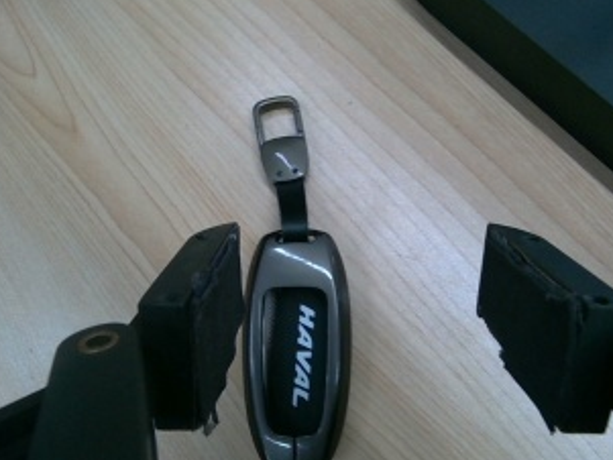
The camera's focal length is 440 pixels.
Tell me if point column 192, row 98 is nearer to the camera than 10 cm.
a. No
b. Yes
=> a
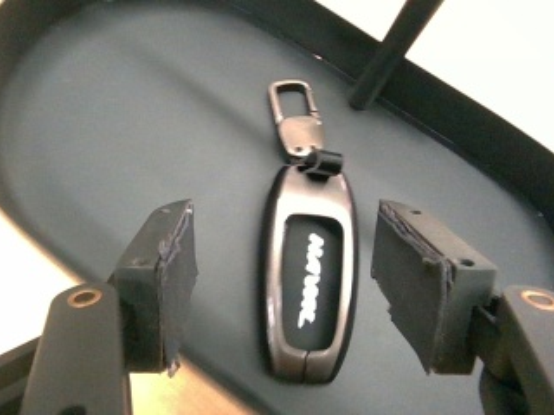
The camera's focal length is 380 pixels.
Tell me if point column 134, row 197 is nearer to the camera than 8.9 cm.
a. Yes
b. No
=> b
